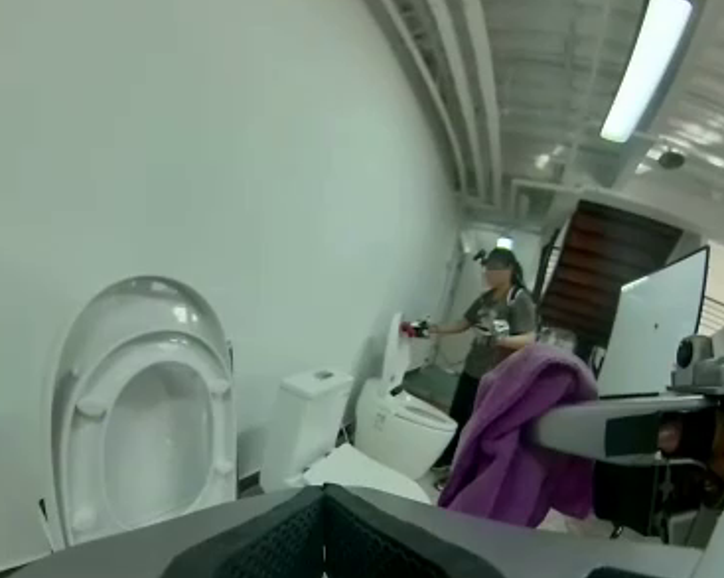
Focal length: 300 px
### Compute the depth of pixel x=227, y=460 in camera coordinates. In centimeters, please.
59.0 centimeters

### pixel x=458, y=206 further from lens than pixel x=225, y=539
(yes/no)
yes

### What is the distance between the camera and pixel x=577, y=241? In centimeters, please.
365.1 centimeters

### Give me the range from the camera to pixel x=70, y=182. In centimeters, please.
48.1 centimeters

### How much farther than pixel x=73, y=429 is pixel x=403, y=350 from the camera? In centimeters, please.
190.1 centimeters

